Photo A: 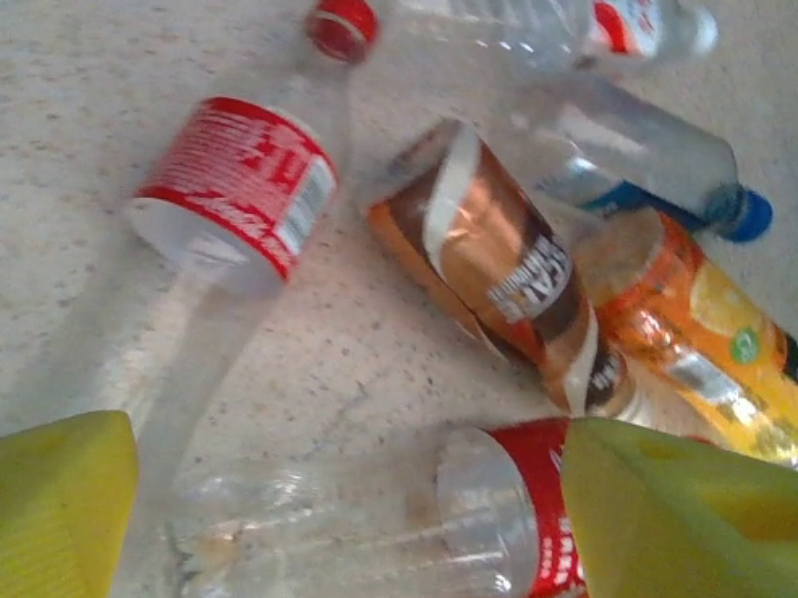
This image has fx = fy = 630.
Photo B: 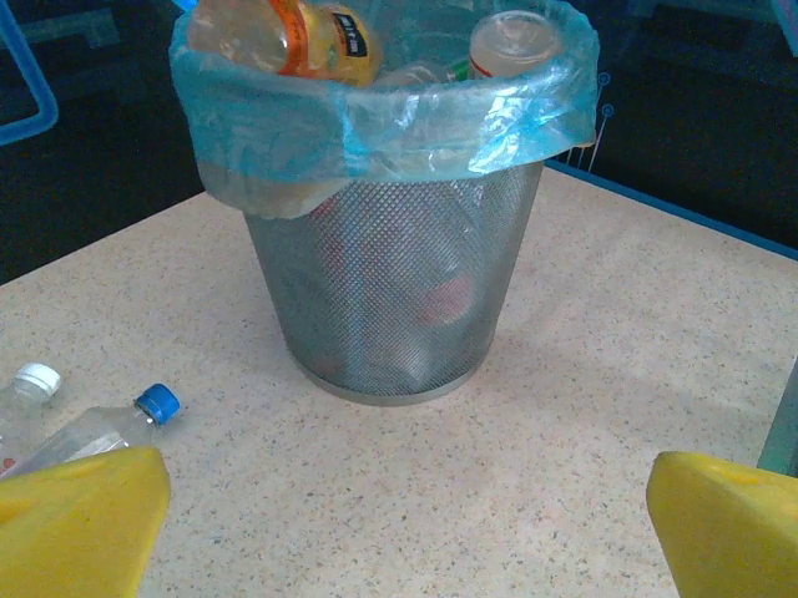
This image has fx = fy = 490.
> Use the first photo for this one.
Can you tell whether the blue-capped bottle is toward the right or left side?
right
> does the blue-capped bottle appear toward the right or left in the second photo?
left
